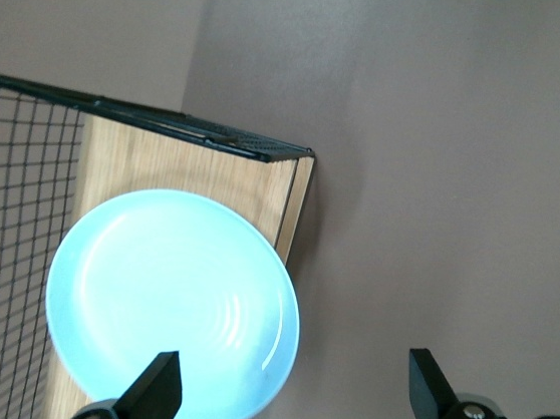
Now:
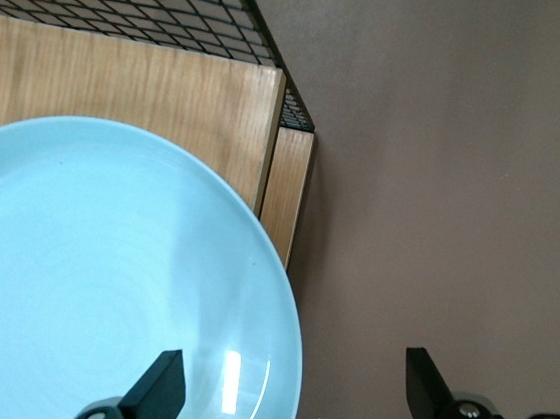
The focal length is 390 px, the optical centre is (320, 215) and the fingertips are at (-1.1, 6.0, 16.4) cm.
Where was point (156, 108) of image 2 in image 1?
[216, 178]
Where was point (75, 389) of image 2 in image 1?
[168, 327]
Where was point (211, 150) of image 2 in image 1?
[250, 206]
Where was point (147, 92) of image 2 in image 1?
[211, 168]
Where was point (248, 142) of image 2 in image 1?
[273, 203]
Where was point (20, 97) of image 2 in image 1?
[132, 163]
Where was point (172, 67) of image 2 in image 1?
[227, 155]
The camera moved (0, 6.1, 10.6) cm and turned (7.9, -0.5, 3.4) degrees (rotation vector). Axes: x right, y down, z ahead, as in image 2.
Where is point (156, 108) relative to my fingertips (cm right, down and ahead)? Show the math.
Match in image 1: (216, 178)
Lens distortion: small
Without the rotation = (216, 178) rotated by (-7.9, 0.5, -3.4) degrees = (219, 238)
Parallax in y = 238 - 108 = 130 px
Pixels from centre = 238 - 215 = 23 px
Depth = (focal length * move down - pixels from centre * move ahead) / parallax = (390 * 6.1 - 23 * 10.6) / 130 = (2379 - 243.8) / 130 = 2135.2 / 130 = 16.4 cm
Right of the camera = (x - centre x) * depth / focal length = (156 - 320) * 16.4 / 390 = -6.9 cm
Down from the camera = (y - centre y) * depth / focal length = (108 - 215) * 16.4 / 390 = -4.5 cm
From the fingertips = (right, down, depth) - fingertips = (-6.9, -4.5, 16.4) - (-1.1, 6.0, 16.4) = (-5.8, -10.5, 0.0) cm
Between the fingers? no
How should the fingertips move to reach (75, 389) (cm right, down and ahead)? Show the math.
Match in image 1: (168, 327)
Lens distortion: small
Without the rotation = (168, 327) rotated by (-7.9, 0.5, -3.4) degrees = (173, 397)
Parallax in x = 173 - 75 = 98 px
Pixels from centre = 173 - 320 = -147 px
Depth = (focal length * move right - pixels from centre * move ahead) / parallax = (390 * 0 - (-147) * 10.6) / 98 = (0 - (-1558.2)) / 98 = 1558.2 / 98 = 15.9 cm
Right of the camera: about -10.1 cm
Down from the camera: about 7.2 cm
From the fingertips = (right, down, depth) - fingertips = (-10.1, 7.2, 15.9) - (-1.1, 6.0, 16.4) = (-9.0, 1.2, -0.5) cm
Between the fingers? no
